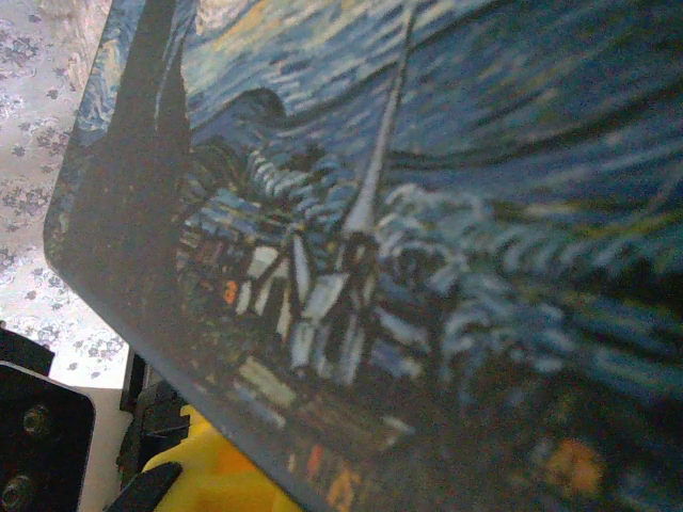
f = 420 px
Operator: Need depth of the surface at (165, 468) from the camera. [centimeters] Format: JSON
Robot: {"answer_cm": 6.1}
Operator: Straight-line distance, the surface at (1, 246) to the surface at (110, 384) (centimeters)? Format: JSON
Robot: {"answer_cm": 23.8}
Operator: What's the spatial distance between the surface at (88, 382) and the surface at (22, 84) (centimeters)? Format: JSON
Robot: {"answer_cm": 40.3}
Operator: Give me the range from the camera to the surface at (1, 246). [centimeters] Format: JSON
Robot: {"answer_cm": 51.4}
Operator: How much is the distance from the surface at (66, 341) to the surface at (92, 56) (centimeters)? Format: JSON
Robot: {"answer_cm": 38.1}
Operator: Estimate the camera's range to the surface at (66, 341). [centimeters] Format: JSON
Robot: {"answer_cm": 57.1}
